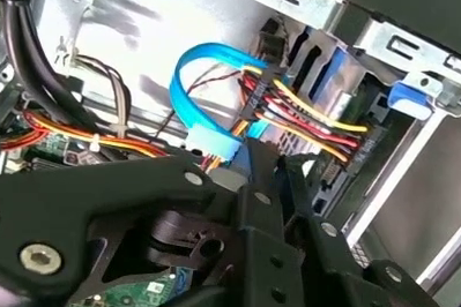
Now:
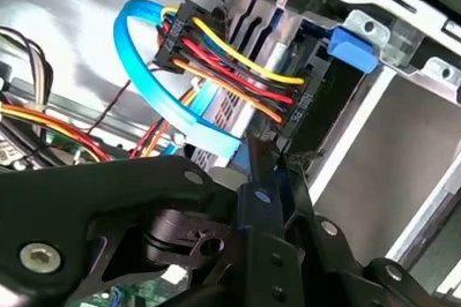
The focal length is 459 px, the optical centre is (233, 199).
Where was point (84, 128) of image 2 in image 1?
[153, 133]
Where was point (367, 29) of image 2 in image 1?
[423, 84]
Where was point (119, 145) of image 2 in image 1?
[182, 146]
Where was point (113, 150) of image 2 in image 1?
[177, 150]
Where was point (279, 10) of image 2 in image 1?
[339, 50]
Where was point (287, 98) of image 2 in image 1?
[351, 142]
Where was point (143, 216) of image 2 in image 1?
on the gripper
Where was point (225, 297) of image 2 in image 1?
on the gripper
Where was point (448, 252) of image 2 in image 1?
out of view
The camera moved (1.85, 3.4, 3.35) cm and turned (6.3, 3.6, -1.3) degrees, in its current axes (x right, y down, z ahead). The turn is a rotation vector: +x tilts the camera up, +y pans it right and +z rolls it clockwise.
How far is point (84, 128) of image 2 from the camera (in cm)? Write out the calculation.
In image 1: (153, 133)
Lens distortion: small
With the camera's turn undone = (153, 133) rotated by (-6.3, -3.6, 1.3) degrees = (125, 181)
Shift in y = 181 − 128 = 53 px
Pixels from centre = 181 − 199 = -18 px
Depth = (focal length × move down − pixels from centre × move ahead) / shift = (459 × 3.4 − (-18) × 3.35) / 53 = (1560.6 − (-60.3)) / 53 = 1620.9 / 53 = 30.6 cm
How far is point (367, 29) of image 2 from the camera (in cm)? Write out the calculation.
In image 1: (423, 84)
Lens distortion: small
With the camera's turn undone = (423, 84) rotated by (-6.3, -3.6, 1.3) degrees = (388, 142)
Shift in y = 142 − 29 = 113 px
Pixels from centre = 142 − 199 = -57 px
Depth = (focal length × move down − pixels from centre × move ahead) / shift = (459 × 3.4 − (-57) × 3.35) / 113 = (1560.6 − (-190.95)) / 113 = 1751.55 / 113 = 15.5 cm
